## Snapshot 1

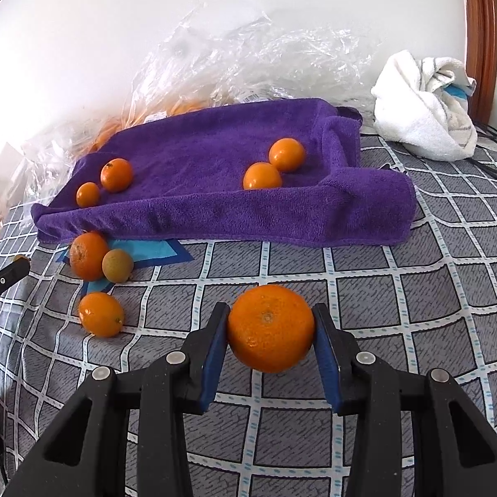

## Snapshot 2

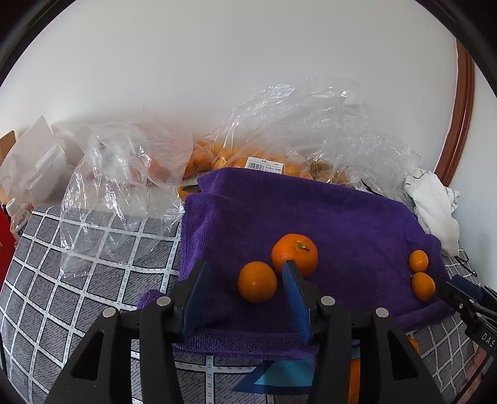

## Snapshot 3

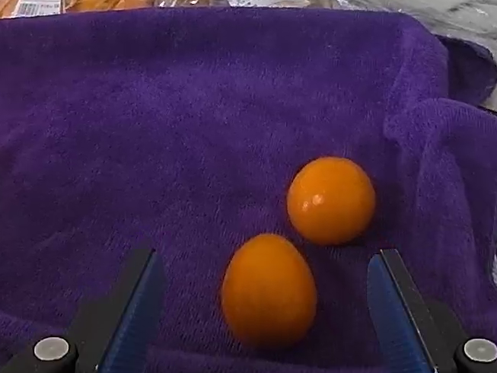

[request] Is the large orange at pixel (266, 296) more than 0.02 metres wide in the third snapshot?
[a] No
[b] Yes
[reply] b
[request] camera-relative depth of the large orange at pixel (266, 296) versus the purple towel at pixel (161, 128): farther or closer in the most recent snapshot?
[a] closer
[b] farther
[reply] a
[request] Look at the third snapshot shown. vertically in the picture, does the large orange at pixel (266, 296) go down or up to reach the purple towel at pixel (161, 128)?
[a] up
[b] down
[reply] a
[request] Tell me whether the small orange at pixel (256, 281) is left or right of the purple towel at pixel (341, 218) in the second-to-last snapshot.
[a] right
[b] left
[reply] b
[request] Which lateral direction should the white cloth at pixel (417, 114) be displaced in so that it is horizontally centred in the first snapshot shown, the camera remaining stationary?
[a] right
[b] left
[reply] b
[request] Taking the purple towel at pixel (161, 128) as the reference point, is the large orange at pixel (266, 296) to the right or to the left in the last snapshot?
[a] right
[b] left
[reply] a
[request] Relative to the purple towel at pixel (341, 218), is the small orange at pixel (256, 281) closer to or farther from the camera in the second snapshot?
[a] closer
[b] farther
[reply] a
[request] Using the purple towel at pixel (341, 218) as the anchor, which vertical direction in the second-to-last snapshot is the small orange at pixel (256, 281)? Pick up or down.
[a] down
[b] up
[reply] a
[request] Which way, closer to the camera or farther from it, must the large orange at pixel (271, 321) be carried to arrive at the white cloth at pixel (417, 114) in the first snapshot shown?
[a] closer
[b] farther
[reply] b
